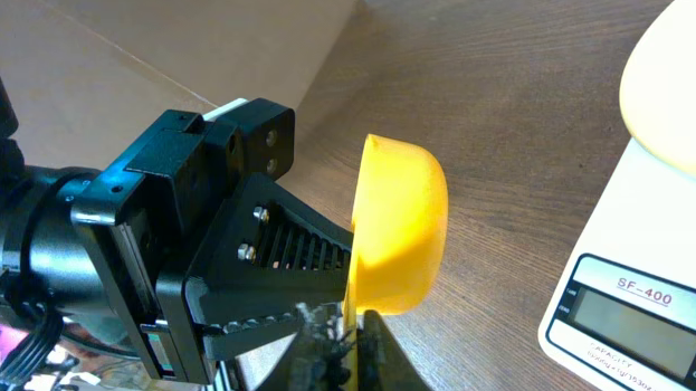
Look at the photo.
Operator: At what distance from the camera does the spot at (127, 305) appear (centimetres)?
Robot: Close to 12.1 cm.
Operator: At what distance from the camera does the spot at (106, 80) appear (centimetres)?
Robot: Close to 69.8 cm.
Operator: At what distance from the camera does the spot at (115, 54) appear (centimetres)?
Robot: Close to 69.6 cm.
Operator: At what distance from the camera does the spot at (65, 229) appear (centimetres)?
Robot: Close to 12.5 cm.
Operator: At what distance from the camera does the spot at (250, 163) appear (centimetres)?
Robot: Close to 17.5 cm.
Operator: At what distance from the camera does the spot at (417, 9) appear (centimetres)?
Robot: Close to 59.4 cm.
